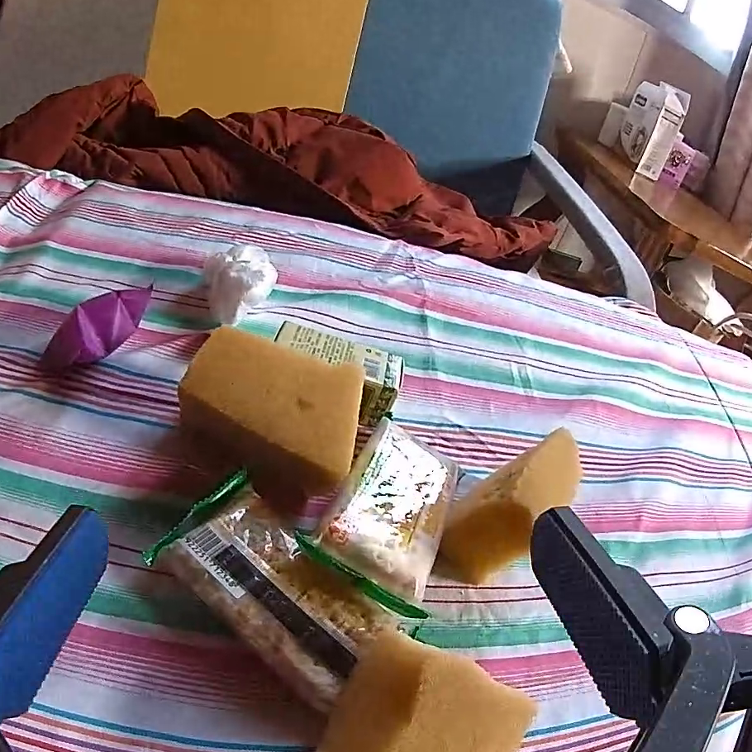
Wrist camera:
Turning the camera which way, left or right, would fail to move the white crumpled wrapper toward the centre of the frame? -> right
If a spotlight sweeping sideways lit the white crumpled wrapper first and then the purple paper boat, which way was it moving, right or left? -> left
